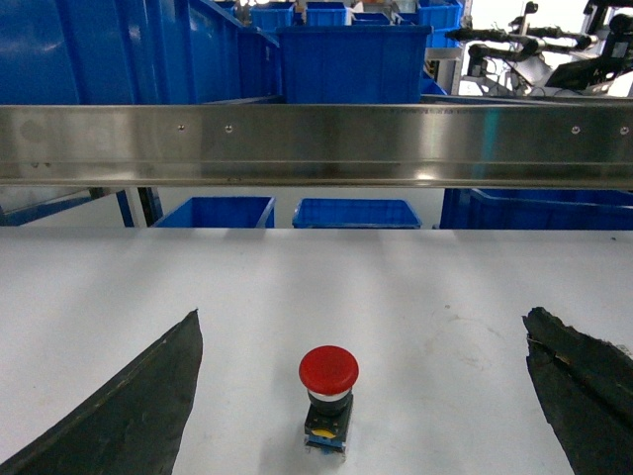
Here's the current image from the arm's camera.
Compute the norm of the vector from the red button at (328, 369) to the white table at (445, 287).
=> Approximately 0.242 m
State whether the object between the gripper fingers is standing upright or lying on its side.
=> standing upright
Relative to the camera, is the white table at (445, 287) farther off than point (303, 334)? Reply YES or NO.
=> YES
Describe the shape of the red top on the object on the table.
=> The red top is round, like a short cylinder with a flat face.
How far is the red button at (328, 369) from me, looking through this camera?
=> Approximately 0.259 m
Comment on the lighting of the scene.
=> The scene is brightly lit, with the white tabletop looking especially bright.
